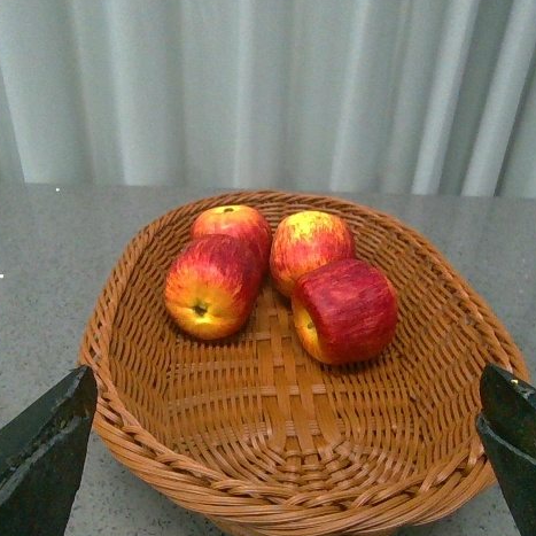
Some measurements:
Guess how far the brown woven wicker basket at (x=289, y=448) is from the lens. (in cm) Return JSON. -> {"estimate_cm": 25.7}
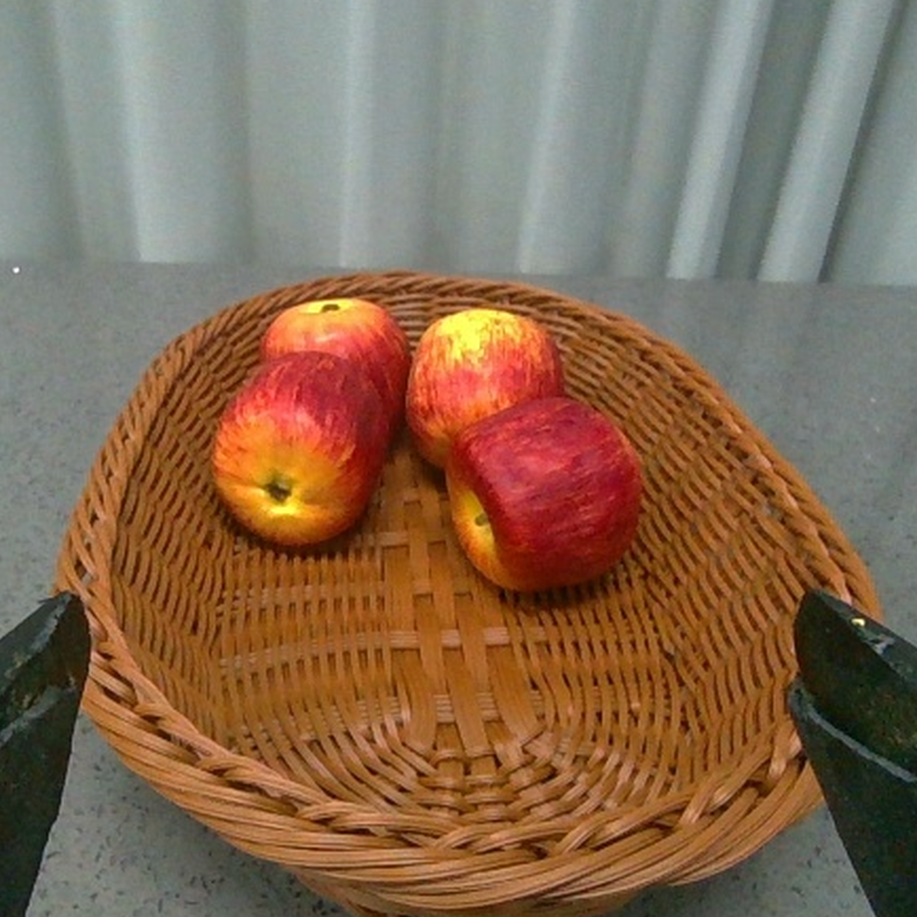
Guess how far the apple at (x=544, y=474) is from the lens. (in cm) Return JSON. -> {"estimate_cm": 28.4}
